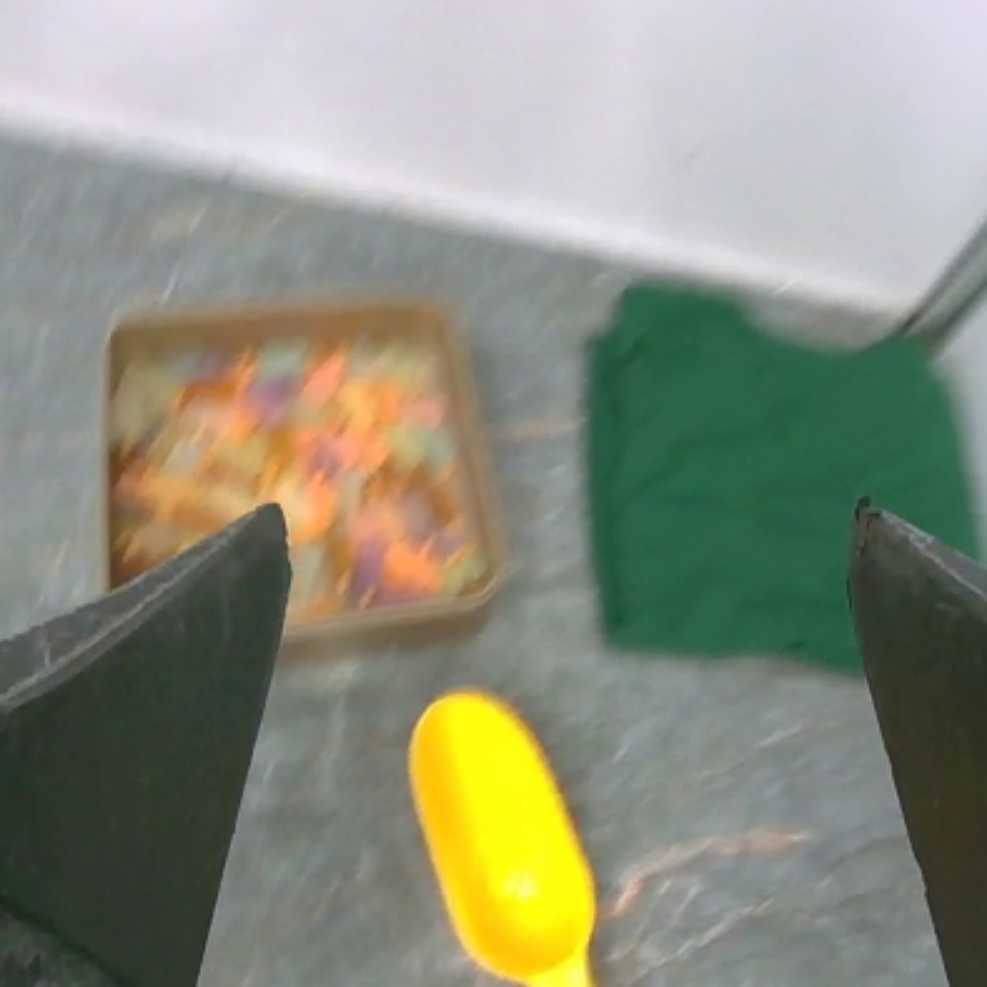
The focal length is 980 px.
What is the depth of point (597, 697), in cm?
51.6
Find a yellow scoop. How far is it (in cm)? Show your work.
Pixel: (502, 842)
Edge pixels: (437, 869), (571, 827)
Apparent size = sqrt((571 - 437)^2 + (869 - 827)^2) = 140 px
Actual size ≈ 6.1 cm
Depth = focal length * actual size / apparent size = 980 * 6.1 / 140 = 42.7 cm
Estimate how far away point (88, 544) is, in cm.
50.0
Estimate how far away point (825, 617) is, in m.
0.550
